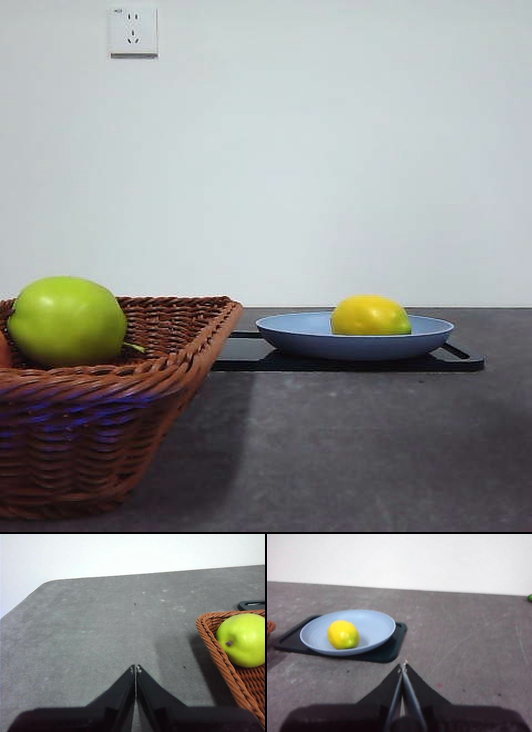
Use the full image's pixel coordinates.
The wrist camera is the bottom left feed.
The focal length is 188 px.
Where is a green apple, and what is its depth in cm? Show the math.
Position in the image: (243, 639)
Endpoints: (240, 614), (240, 666)
Size in pixels = 666 − 614 = 52 px
True size ≈ 7.0 cm
Depth = focal length × true size ÷ size in pixels = 188 × 7.0 ÷ 52 = 25.3 cm
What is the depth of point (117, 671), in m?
0.298
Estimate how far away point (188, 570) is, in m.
0.732
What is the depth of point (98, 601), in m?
0.542
